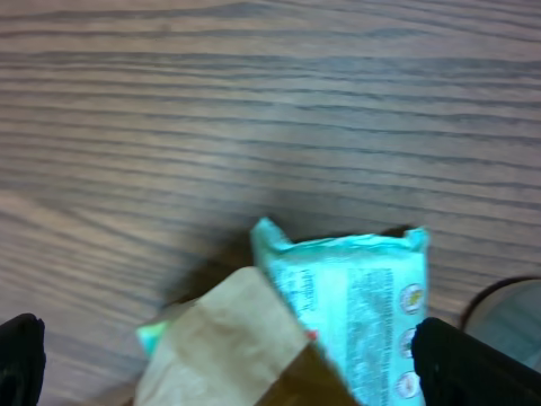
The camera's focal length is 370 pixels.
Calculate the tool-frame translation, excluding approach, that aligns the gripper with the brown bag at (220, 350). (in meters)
Left by 0.008 m, then down by 0.041 m

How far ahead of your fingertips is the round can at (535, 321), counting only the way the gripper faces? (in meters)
About 0.033 m

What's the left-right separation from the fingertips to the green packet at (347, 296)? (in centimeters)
Right by 4.4 cm

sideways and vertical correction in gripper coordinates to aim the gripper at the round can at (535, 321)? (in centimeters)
Right by 11.0 cm, then down by 2.6 cm

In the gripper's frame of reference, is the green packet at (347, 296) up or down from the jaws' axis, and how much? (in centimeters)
Down by 2.7 cm

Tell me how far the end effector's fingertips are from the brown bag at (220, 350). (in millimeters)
About 54 mm

